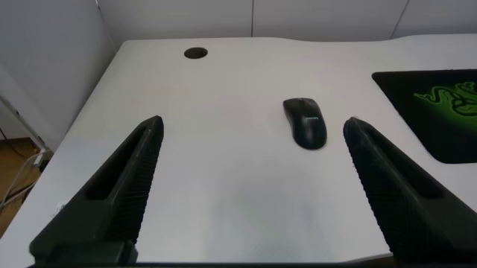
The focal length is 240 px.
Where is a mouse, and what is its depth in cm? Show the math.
Pixel: (302, 109)
Opposite edges: (291, 128), (322, 117)
Size in the image = √((322 - 291)² + (128 - 117)²) = 33 px
Physical size ≈ 5.1 cm
Distance = focal length × physical size / size in the image = 240 × 5.1 / 33 = 37.1 cm
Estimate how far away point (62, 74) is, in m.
0.416
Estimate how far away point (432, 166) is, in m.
0.359
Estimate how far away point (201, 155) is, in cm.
37.5
